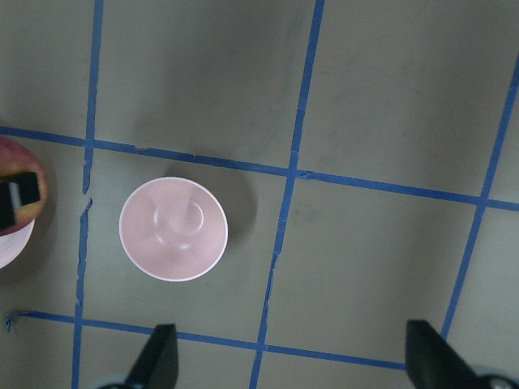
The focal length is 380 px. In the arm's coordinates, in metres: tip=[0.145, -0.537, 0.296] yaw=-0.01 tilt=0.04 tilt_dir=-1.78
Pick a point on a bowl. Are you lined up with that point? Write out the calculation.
Bowl: pixel (173, 230)
Going straight down, the gripper lands at: (275, 207)
Gap right in the image ~ -0.126 m
Gap up in the image ~ -0.027 m
Image right, in the arm's axes = (cos(yaw), sin(yaw)) = (cos(-0.01), sin(-0.01)) = (1.000, -0.010)
Image up, in the arm's axes = (-sin(yaw), cos(yaw)) = (0.010, 1.000)
Move = gap right * image right + gap up * image up = -0.126 * (1.000, -0.010) + (-0.027) * (0.010, 1.000) = (-0.126, -0.026) m
New position = tip + move = (0.145, -0.537) + (-0.126, -0.026) = (0.019, -0.563) m
Length of the move = sqrt((-0.126)**2 + (-0.026)**2) = 0.129 m
Lined up (within 0.02 m)? 0.129 >= 0.02, so no
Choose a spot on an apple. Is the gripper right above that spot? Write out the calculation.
Apple: pixel (17, 160)
Going straight down, the gripper lands at: (275, 207)
Gap right in the image ~ -0.222 m
Gap up in the image ~ 0.070 m
Image right, in the arm's axes = (cos(yaw), sin(yaw)) = (cos(-0.01), sin(-0.01)) = (1.000, -0.010)
Image up, in the arm's axes = (-sin(yaw), cos(yaw)) = (0.010, 1.000)
Move = gap right * image right + gap up * image up = -0.222 * (1.000, -0.010) + 0.070 * (0.010, 1.000) = (-0.221, 0.072) m
New position = tip + move = (0.145, -0.537) + (-0.221, 0.072) = (-0.076, -0.465) m
Length of the move = sqrt((-0.221)**2 + 0.072**2) = 0.232 m
Lined up (within 0.02 m)? 0.232 >= 0.02, so no
